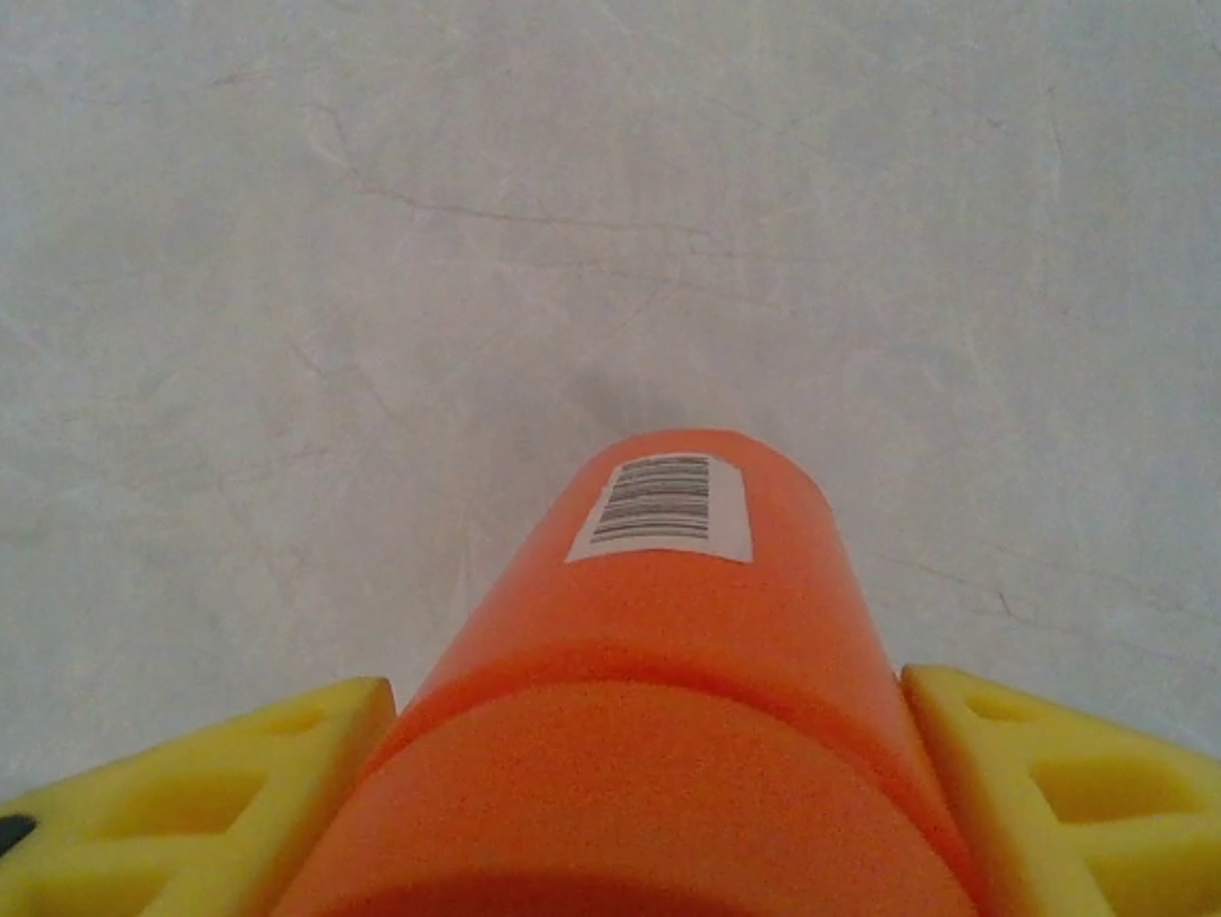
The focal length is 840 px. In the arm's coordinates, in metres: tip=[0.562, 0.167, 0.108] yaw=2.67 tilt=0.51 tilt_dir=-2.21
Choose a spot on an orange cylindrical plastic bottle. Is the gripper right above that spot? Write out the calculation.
Orange cylindrical plastic bottle: pixel (662, 726)
Going straight down, the gripper lands at: (597, 724)
Error right in the picture ≈ 0.001 m
Error up in the picture ≈ 0.012 m
Picture right, in the arm's axes = (cos(yaw), sin(yaw)) = (cos(2.67), sin(2.67)) = (-0.891, 0.454)
Picture up, in the arm's axes = (-sin(yaw), cos(yaw)) = (-0.454, -0.891)
Move = error right × picture right + error up × picture up = 0.001 × (-0.891, 0.454) + 0.012 × (-0.454, -0.891) = (-0.006, -0.010) m
New position = tip + move = (0.562, 0.167) + (-0.006, -0.010) = (0.556, 0.157) m
Length of the move = √((-0.006)² + (-0.010)²) = 0.012 m
Lined up (within 0.02 m)? 0.012 < 0.02, so yes
